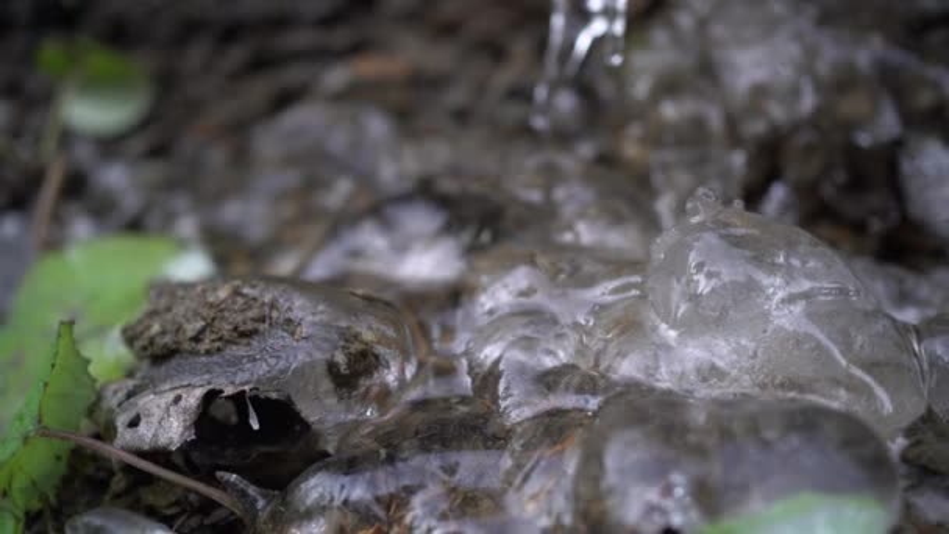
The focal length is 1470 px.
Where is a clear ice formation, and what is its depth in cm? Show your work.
Position in the image: (687, 320)
Endpoints: (458, 316), (907, 330)
Size in the image = sqrt((907 - 458)^2 + (330 - 316)^2) = 449 px
Real size ≈ 9.9 cm
Distance from the camera = focal length * real size / size in the image = 1470 * 9.9 / 449 = 32.4 cm
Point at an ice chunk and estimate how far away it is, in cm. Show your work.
Position in the image: (774, 319)
Endpoints: (653, 253), (924, 400)
Size in the image = sqrt((924 - 653)^2 + (400 - 253)^2) = 308 px
Real size ≈ 6.7 cm
Distance from the camera = focal length * real size / size in the image = 1470 * 6.7 / 308 = 32.0 cm
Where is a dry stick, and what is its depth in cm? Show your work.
Position in the image: (150, 469)
Endpoints: (41, 427), (250, 516)
Size in the image = sqrt((250 - 41)^2 + (516 - 427)^2) = 227 px
Real size ≈ 5.0 cm
Distance from the camera = focal length * real size / size in the image = 1470 * 5.0 / 227 = 32.4 cm
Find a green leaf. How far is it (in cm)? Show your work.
Position in the image: (95, 86)
Endpoints: (39, 47), (141, 119)
Size in the image = sqrt((141 - 39)^2 + (119 - 47)^2) = 125 px
Real size ≈ 4.8 cm
Distance from the camera = focal length * real size / size in the image = 1470 * 4.8 / 125 = 56.4 cm
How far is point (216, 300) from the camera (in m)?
0.345
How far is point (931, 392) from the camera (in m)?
0.321
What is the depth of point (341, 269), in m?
0.421
